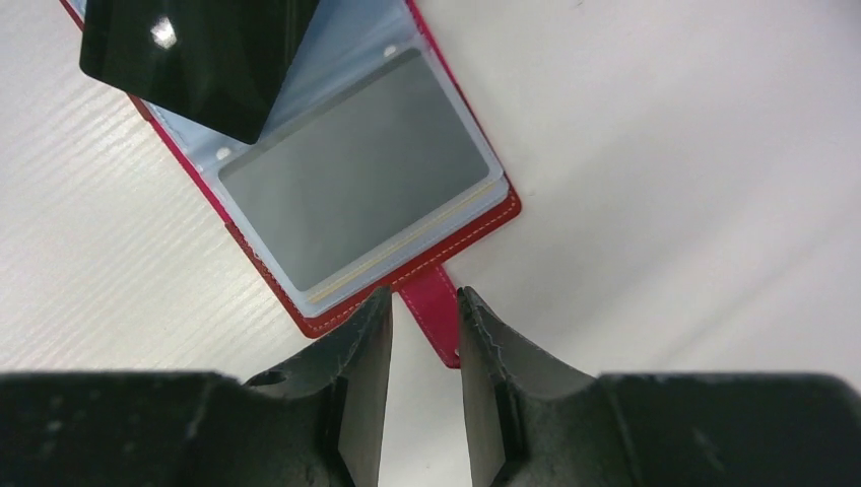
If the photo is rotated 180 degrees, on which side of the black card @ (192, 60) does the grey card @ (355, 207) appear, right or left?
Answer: Left
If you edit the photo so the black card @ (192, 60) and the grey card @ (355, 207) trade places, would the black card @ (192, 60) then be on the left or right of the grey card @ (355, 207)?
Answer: Right
